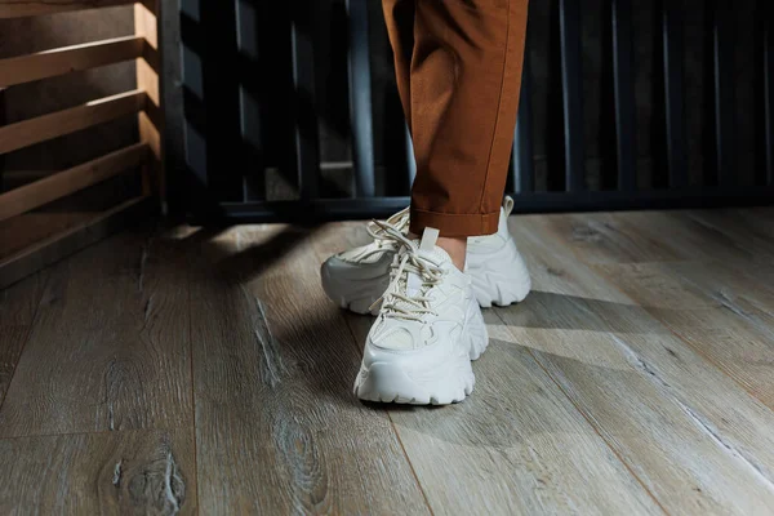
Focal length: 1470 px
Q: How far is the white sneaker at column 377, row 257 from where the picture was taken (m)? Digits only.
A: 1.87
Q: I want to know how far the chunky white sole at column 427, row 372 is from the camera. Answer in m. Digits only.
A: 1.59
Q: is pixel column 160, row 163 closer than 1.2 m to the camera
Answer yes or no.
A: no
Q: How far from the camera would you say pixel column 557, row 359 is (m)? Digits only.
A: 1.73
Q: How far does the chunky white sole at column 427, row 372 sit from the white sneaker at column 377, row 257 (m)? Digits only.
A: 0.31
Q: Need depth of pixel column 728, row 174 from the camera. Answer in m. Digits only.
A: 2.53
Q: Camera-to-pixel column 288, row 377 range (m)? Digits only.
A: 1.69
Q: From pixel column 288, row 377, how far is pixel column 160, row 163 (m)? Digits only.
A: 0.93
